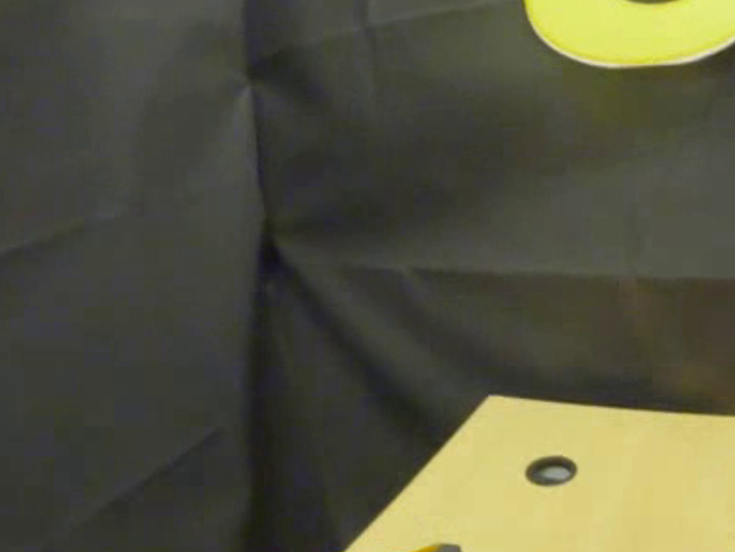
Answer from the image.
Between point <610, 105> and point <608, 478>, what's closest to the camera? -> point <608, 478>
How far back from the lens is point <511, 513>, in m? -> about 0.588 m
Is it the case that point <648, 442> is closer to the camera than point <677, 489>? True or false? -> false
